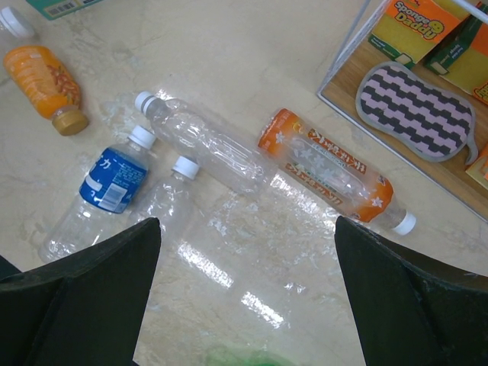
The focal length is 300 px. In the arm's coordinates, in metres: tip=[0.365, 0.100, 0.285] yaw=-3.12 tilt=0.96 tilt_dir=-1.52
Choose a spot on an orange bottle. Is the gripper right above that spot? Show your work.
Orange bottle: at (33, 66)
Spot straight below the gripper: (256, 217)
Gap right in the picture ≈ -0.289 m
Gap up in the picture ≈ 0.194 m
Picture right, in the arm's axes = (cos(yaw), sin(yaw)) = (cos(-3.12), sin(-3.12)) = (-1.000, -0.022)
Picture up, in the arm's axes = (-sin(yaw), cos(yaw)) = (0.022, -1.000)
Move = gap right * picture right + gap up * picture up = -0.289 * (-1.000, -0.022) + 0.194 * (0.022, -1.000) = (0.293, -0.188) m
Target = tip + move = (0.365, 0.100) + (0.293, -0.188) = (0.658, -0.088) m
Distance to move = sqrt(0.293^2 + (-0.188)^2) = 0.348 m
Lined up (within 0.02 m)? 0.348 >= 0.02, so no
